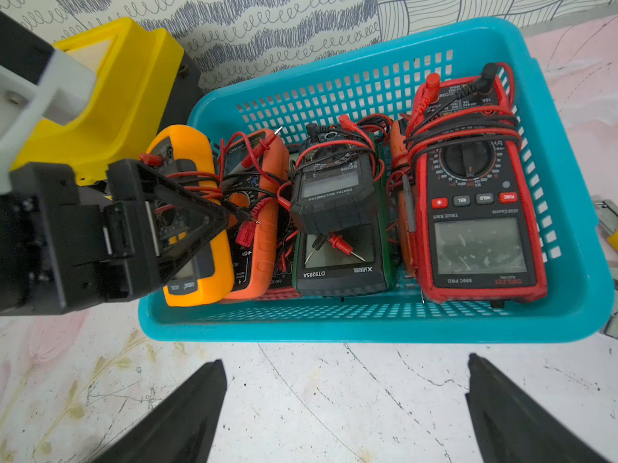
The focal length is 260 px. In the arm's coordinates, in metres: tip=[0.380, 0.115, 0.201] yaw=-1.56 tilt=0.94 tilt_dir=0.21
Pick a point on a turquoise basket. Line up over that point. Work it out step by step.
Turquoise basket: at (376, 320)
Where the gripper would land: (390, 367)
Error right in the image ≈ 0.001 m
Error up in the image ≈ 0.027 m
Image right, in the arm's axes = (cos(yaw), sin(yaw)) = (cos(-1.56), sin(-1.56)) = (0.011, -1.000)
Image up, in the arm's axes = (-sin(yaw), cos(yaw)) = (1.000, 0.011)
Move = error right * image right + error up * image up = 0.001 * (0.011, -1.000) + 0.027 * (1.000, 0.011) = (0.027, -0.001) m
New position = tip + move = (0.380, 0.115) + (0.027, -0.001) = (0.407, 0.114) m
Length of the move = sqrt(0.027^2 + (-0.001)^2) = 0.027 m
Lined up to begin with (within 0.02 m)? 0.027 >= 0.02, so no
